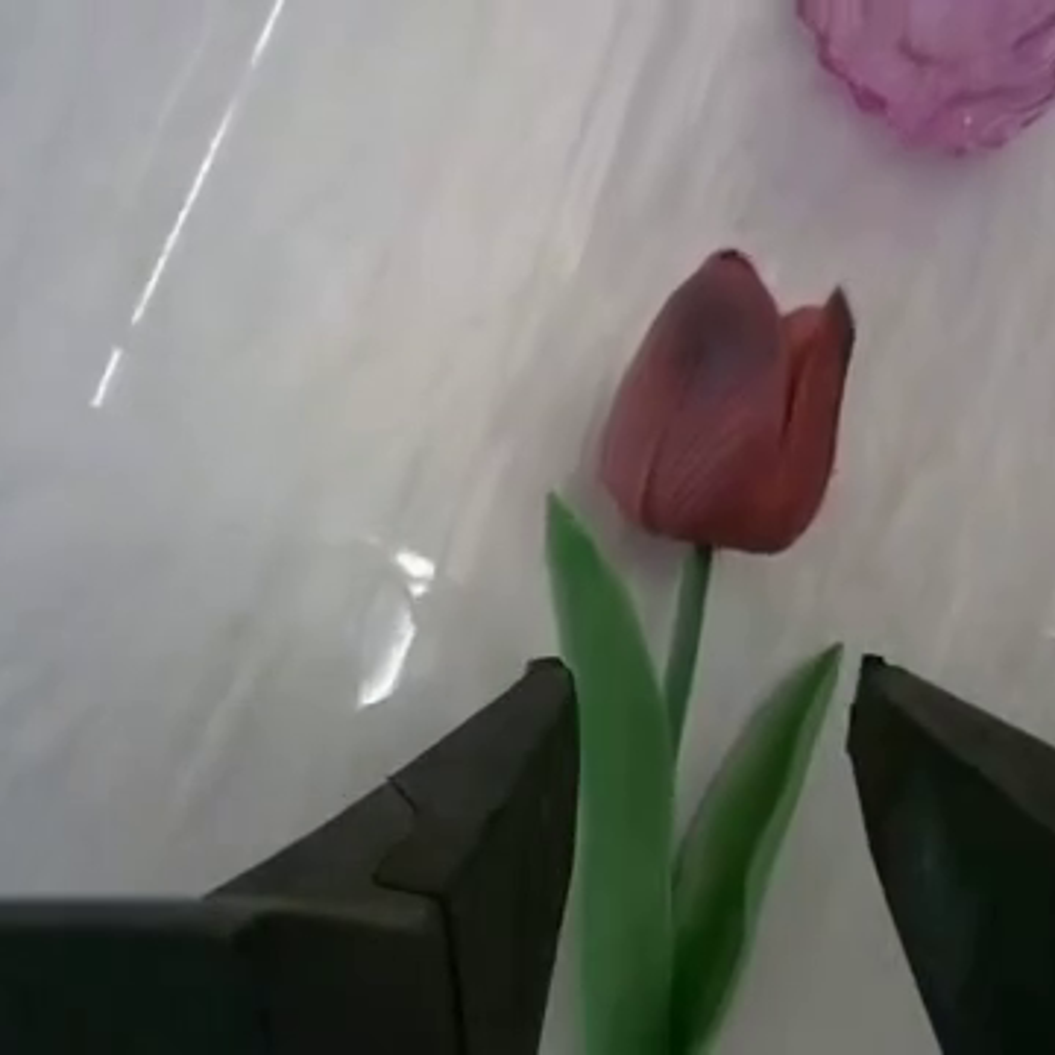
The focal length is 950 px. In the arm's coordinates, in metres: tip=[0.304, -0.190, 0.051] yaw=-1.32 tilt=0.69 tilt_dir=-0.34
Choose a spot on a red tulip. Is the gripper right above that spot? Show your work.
Red tulip: pixel (731, 402)
Going straight down, the gripper lands at: (557, 714)
Gap right in the image ≈ 0.012 m
Gap up in the image ≈ 0.044 m
Image right, in the arm's axes = (cos(yaw), sin(yaw)) = (cos(-1.32), sin(-1.32)) = (0.248, -0.969)
Image up, in the arm's axes = (-sin(yaw), cos(yaw)) = (0.969, 0.248)
Move = gap right * image right + gap up * image up = 0.012 * (0.248, -0.969) + 0.044 * (0.969, 0.248) = (0.046, -0.001) m
New position = tip + move = (0.304, -0.190) + (0.046, -0.001) = (0.350, -0.191) m
Length of the move = sqrt(0.046^2 + (-0.001)^2) = 0.046 m
Lined up (within 0.02 m)? 0.046 >= 0.02, so no
